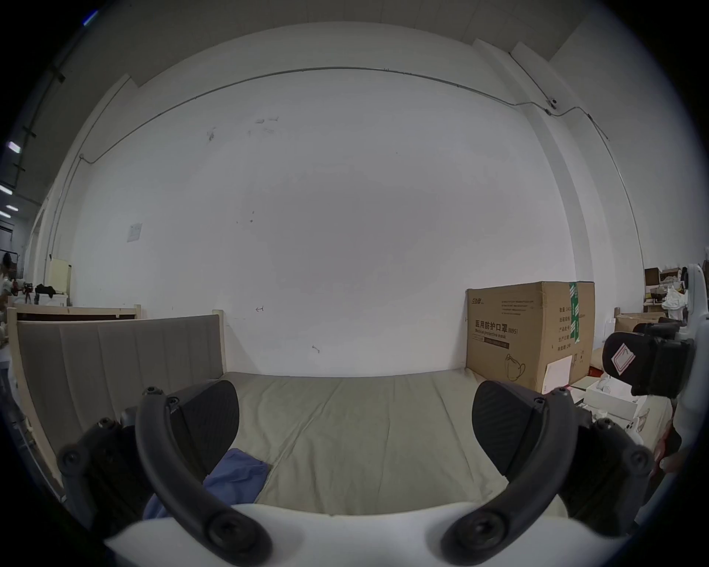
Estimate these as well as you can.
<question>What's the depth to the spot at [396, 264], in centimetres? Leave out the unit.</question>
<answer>120.1</answer>
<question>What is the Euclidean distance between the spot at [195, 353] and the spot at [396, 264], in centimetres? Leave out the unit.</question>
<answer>118.9</answer>
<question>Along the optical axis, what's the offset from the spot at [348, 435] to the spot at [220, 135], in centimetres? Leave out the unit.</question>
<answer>66.6</answer>
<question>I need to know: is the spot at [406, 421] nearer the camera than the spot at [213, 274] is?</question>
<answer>yes</answer>
